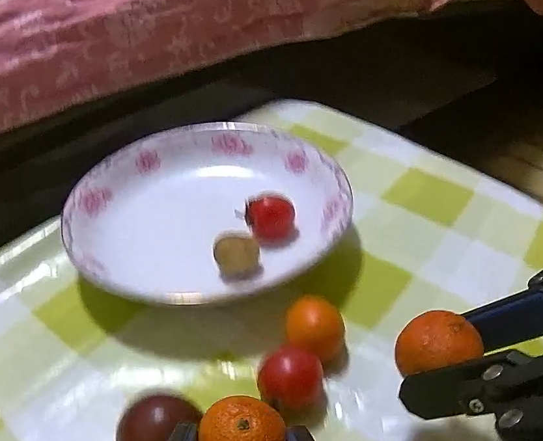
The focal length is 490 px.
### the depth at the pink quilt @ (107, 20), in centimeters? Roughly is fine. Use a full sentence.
The pink quilt @ (107, 20) sits 33 cm from the camera.

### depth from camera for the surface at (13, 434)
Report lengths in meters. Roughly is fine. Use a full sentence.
In this image, the depth of the surface at (13, 434) is roughly 0.20 m.

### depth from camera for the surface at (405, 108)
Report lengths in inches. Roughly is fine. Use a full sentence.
Looking through the camera, the surface at (405, 108) is about 25 in away.

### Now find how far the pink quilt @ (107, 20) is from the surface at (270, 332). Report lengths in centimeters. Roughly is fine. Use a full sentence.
The estimated distance from the pink quilt @ (107, 20) to the surface at (270, 332) is 26 cm.

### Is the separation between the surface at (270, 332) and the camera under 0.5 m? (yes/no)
yes

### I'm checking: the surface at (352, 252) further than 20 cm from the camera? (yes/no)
yes

